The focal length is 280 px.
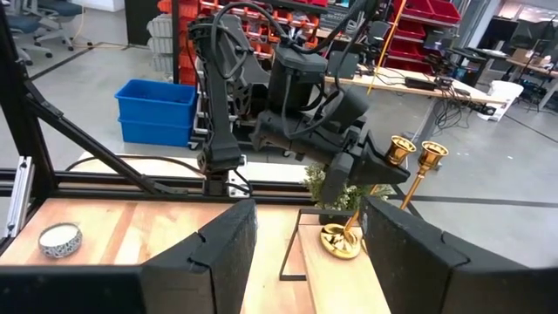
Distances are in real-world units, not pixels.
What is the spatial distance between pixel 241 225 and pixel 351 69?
7.519 feet

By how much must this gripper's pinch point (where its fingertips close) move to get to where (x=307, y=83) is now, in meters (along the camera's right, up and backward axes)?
(0.021, 0.111, -0.232)

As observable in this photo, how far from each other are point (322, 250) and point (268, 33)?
1.984 m

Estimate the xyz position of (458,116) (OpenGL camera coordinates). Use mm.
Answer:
(2894, 710, -4585)

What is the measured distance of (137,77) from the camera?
349.1 cm

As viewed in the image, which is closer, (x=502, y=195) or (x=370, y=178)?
(x=370, y=178)

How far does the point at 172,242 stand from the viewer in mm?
577

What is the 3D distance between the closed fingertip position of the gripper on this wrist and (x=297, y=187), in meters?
0.672

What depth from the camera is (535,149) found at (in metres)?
3.884

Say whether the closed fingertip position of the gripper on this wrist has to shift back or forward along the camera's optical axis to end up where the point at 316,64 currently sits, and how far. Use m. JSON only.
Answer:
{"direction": "forward", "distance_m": 0.221}

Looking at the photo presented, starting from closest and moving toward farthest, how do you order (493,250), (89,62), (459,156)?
(493,250)
(459,156)
(89,62)

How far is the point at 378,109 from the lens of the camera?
398.3 centimetres

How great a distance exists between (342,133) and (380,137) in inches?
118.63

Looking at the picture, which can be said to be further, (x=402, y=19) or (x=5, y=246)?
(x=402, y=19)

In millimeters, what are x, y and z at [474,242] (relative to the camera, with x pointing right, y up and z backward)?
(1416, -607, -2046)

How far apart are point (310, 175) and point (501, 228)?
94.58 inches

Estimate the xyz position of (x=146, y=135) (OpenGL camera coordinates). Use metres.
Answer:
(-1.087, 0.194, -2.262)

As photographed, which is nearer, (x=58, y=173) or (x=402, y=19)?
(x=58, y=173)

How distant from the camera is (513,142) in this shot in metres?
3.983

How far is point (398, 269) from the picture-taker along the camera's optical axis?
0.078 m

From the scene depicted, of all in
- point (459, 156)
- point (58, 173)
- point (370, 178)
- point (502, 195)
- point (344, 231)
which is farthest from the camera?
point (459, 156)

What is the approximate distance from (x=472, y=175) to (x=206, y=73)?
3237 millimetres

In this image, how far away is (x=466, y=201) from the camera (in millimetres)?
2490

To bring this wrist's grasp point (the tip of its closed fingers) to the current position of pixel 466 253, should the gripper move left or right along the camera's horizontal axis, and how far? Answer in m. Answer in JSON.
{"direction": "right", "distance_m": 0.031}

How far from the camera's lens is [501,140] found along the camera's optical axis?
156.02 inches

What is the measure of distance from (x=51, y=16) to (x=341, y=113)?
5183 millimetres

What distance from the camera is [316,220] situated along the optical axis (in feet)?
1.599
